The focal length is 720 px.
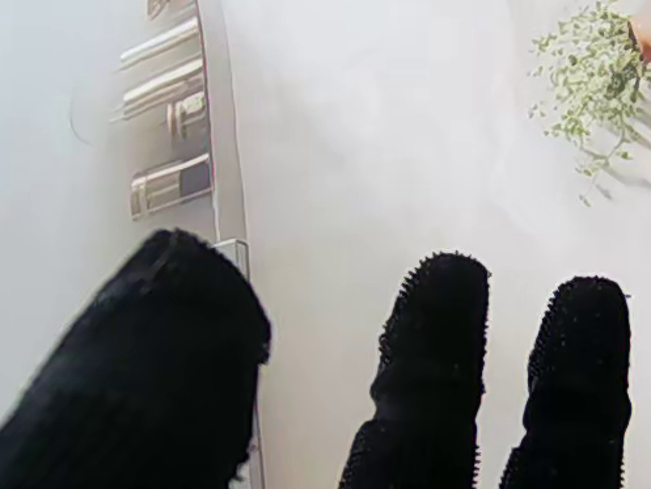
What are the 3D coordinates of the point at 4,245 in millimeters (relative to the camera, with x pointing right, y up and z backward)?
(-416, -8, -1075)

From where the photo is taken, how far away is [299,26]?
36.99 inches

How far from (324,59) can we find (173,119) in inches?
8.62

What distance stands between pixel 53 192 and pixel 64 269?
12.1 cm

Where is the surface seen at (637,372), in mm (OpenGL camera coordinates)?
(275, -111, -586)

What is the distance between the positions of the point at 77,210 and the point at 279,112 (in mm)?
310

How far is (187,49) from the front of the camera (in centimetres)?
102.7

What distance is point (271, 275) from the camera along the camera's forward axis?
32.77 inches

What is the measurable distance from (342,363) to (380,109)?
291mm

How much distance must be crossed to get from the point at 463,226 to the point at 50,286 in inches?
21.99

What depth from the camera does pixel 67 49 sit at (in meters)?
1.15

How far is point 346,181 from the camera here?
824 millimetres

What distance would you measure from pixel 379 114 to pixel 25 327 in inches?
20.91

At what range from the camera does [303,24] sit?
938 mm

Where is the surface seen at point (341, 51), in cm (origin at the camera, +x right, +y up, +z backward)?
(2.6, 22.4, -89.2)

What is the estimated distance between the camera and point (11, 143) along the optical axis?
3.749 feet

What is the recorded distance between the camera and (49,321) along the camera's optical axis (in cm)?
98.3

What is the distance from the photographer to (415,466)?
10.8cm
